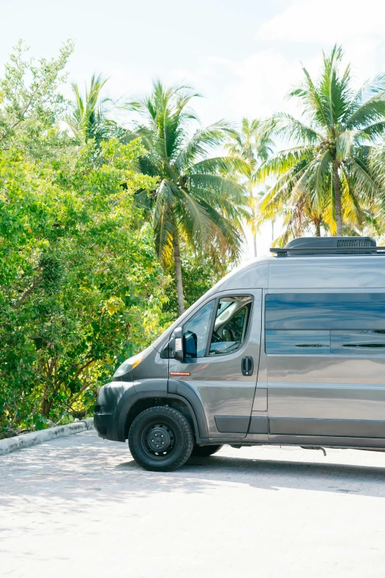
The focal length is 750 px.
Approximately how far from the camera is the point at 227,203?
31547mm

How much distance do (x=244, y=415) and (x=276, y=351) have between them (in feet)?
2.58

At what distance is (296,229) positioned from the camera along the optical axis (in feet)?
99.8

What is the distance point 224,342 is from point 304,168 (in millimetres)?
21948

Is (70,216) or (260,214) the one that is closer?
(70,216)

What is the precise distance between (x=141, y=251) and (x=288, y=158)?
56.5 ft

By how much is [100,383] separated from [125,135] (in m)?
17.6

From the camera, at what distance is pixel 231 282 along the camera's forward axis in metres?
8.56

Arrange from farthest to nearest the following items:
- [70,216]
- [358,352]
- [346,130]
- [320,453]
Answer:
[346,130], [70,216], [320,453], [358,352]

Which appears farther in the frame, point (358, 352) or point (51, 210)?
point (51, 210)

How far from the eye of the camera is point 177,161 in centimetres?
3075

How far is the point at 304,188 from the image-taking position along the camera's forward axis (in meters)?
28.6

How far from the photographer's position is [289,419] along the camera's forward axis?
813cm

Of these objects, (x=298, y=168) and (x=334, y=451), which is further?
(x=298, y=168)

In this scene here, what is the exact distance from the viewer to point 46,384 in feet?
46.4

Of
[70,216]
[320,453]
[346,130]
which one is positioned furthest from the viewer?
[346,130]

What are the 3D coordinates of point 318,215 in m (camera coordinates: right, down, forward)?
(5.19, -3.01, 31.02)

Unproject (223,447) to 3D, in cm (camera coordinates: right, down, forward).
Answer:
(44, 223, 1056)

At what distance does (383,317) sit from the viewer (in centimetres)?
809

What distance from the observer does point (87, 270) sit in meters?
12.9

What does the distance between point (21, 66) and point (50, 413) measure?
6331 millimetres

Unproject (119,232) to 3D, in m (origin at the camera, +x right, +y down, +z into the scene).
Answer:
(-1.30, -0.99, 13.32)

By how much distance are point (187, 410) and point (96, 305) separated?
5.24 metres
